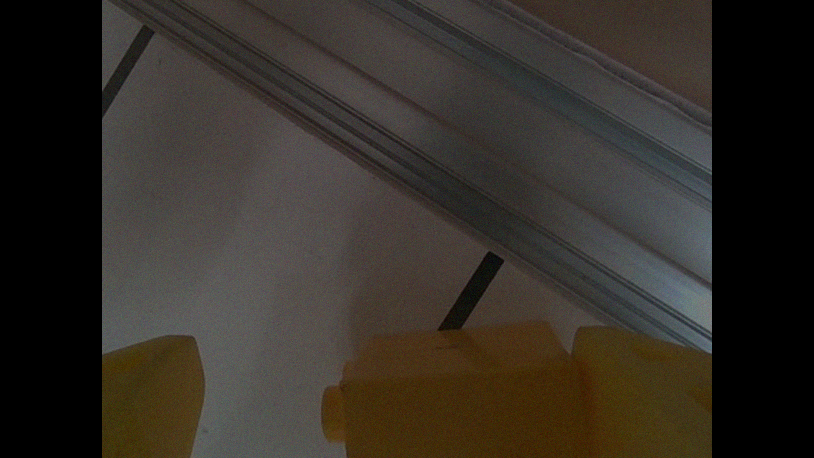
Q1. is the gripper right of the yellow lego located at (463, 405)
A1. No.

